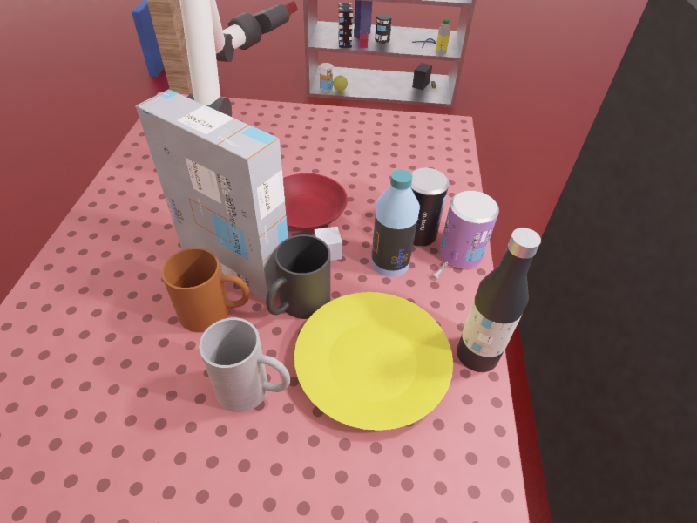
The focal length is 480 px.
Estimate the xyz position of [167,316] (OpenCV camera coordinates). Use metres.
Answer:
(-0.268, 0.082, 0.714)

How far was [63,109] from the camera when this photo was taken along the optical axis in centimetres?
230.4

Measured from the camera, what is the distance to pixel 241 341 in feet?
2.011

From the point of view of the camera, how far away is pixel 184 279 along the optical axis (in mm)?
704

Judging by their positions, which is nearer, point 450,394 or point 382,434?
point 382,434

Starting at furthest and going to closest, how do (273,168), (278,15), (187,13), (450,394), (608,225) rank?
1. (278,15)
2. (608,225)
3. (187,13)
4. (450,394)
5. (273,168)

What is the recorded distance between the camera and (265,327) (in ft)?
2.317

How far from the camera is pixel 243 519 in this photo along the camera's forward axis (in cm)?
53.2

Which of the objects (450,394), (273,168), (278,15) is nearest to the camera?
(273,168)

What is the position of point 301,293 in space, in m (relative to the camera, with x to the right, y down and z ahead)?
(-0.066, 0.044, 0.674)

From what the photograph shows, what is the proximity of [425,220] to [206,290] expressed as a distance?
35.7 cm

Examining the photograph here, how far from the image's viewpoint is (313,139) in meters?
1.041

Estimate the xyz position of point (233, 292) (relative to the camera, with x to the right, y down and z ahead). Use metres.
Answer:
(-0.179, 0.048, 0.749)

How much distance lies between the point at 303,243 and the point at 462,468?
0.364 metres

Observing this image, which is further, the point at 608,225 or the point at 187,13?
the point at 608,225

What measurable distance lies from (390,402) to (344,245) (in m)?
0.296

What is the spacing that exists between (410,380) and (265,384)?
193 millimetres

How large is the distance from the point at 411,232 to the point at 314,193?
0.258 meters

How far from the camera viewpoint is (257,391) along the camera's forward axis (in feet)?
1.975

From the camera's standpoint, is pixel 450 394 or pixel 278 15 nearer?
pixel 450 394

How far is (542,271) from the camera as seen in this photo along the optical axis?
1.354 metres

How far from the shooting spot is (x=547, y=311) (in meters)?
1.287

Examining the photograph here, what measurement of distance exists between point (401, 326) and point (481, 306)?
15.3cm
